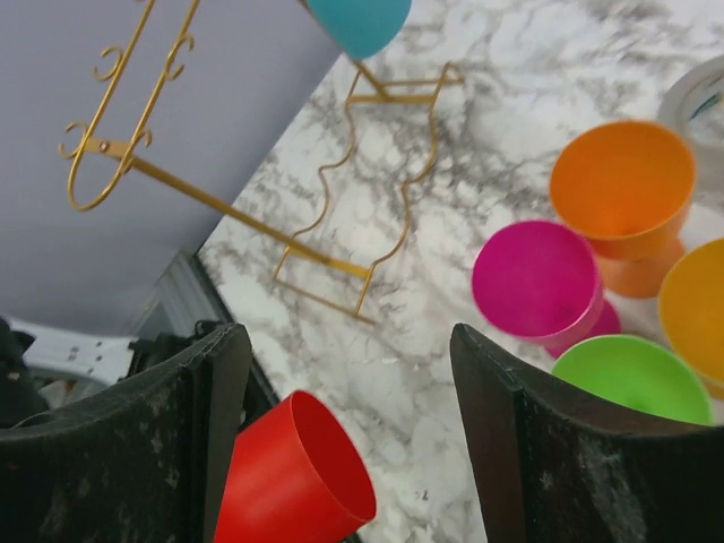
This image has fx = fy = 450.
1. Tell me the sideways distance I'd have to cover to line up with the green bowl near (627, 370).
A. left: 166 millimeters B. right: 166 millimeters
B.
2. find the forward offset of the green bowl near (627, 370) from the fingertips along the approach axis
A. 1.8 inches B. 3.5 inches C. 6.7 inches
A.
